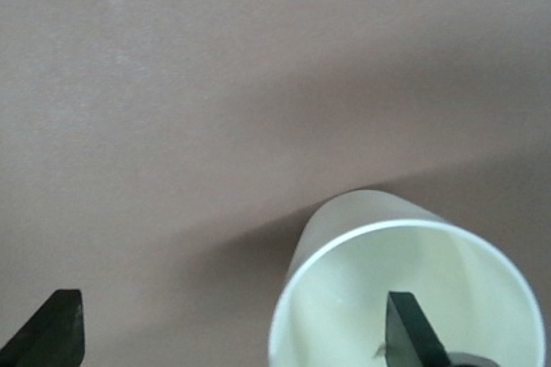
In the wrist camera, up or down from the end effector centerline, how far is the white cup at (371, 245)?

0.005 m up

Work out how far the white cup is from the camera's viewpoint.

0.224 m

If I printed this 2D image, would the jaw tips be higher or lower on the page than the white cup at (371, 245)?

lower

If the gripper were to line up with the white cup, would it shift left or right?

right

